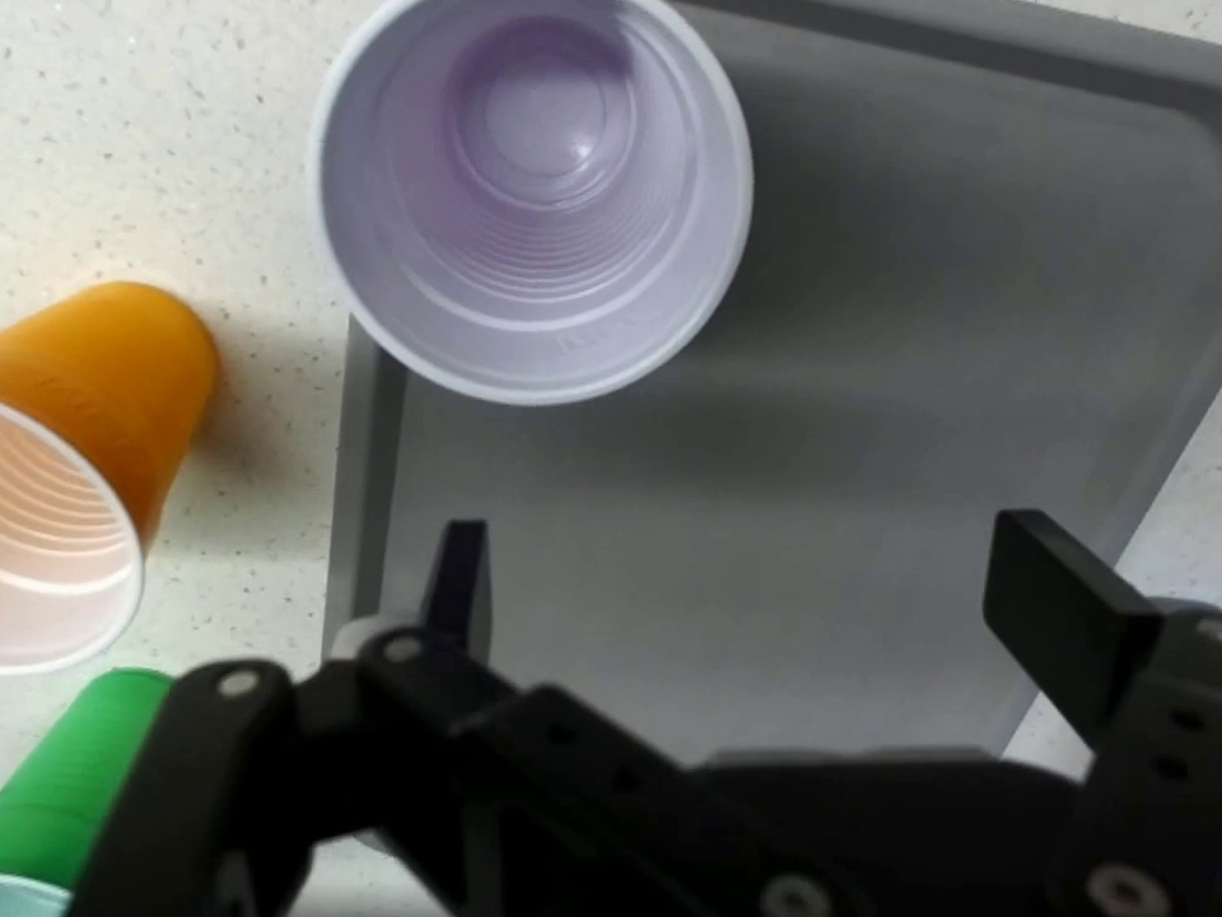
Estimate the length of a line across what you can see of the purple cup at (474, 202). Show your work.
Real size ≈ 9.0 cm
Endpoints: (313, 202), (751, 202)
Size in the image = 751 - 313 = 438 px
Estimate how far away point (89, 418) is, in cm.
24.2
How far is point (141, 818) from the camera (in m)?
0.09
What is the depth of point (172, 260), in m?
0.33
